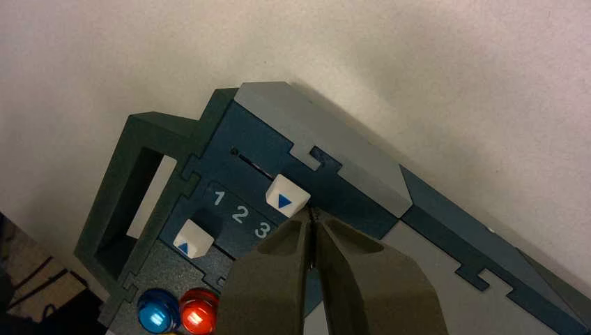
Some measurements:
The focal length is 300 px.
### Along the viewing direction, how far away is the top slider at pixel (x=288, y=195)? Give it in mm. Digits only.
140

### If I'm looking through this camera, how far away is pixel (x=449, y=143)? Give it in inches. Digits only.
8.2

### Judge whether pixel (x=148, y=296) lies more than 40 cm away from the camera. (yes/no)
no

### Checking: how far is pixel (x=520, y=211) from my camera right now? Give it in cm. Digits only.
21.0

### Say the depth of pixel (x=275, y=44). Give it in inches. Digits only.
8.6

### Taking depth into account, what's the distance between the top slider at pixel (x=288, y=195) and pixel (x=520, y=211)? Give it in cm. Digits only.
18.0

